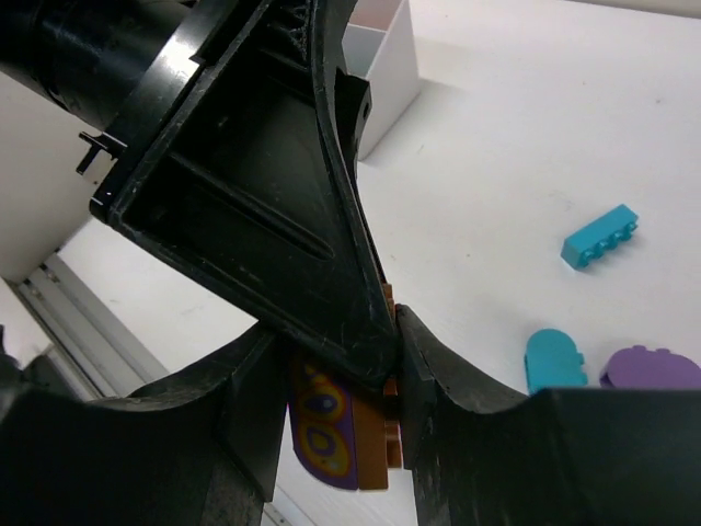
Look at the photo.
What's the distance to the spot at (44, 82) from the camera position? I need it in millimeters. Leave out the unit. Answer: 148
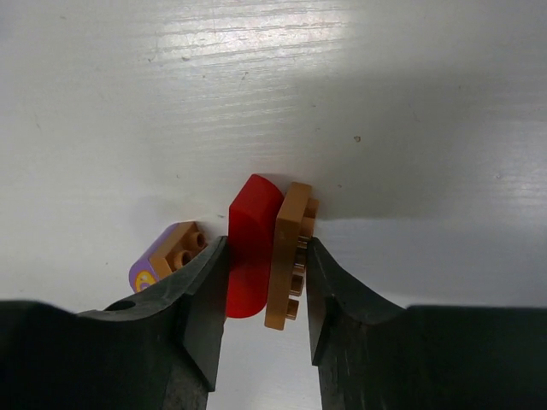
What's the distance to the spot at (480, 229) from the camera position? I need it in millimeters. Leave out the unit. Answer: 145
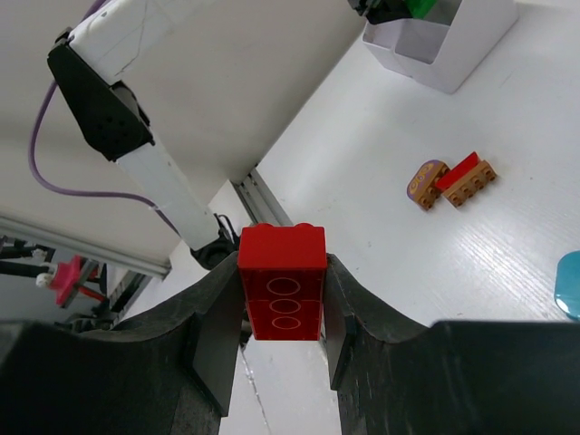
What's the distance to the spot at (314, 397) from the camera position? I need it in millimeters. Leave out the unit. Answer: 492
